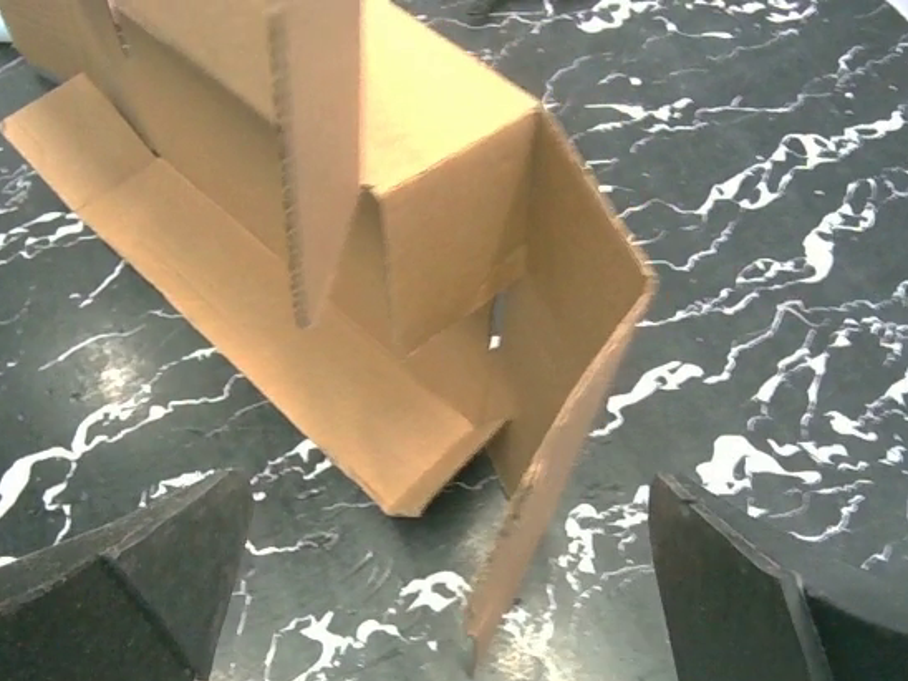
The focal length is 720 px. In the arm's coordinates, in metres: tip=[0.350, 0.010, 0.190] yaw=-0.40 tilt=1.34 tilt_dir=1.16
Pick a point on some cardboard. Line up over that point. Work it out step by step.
Cardboard: at (342, 191)
Going straight down, the gripper lands at: (455, 633)
Gap right in the picture ~ -0.023 m
Gap up in the picture ~ 0.065 m
Picture right, in the arm's axes = (cos(yaw), sin(yaw)) = (cos(-0.40), sin(-0.40)) = (0.921, -0.389)
Picture up, in the arm's axes = (-sin(yaw), cos(yaw)) = (0.389, 0.921)
Move = gap right * picture right + gap up * picture up = -0.023 * (0.921, -0.389) + 0.065 * (0.389, 0.921) = (0.004, 0.069) m
Goal = tip + move = (0.350, 0.010) + (0.004, 0.069) = (0.354, 0.079) m
Distance to move = sqrt(0.004**2 + 0.069**2) = 0.069 m
Lined up before the move (within 0.02 m)? 0.069 >= 0.02, so no
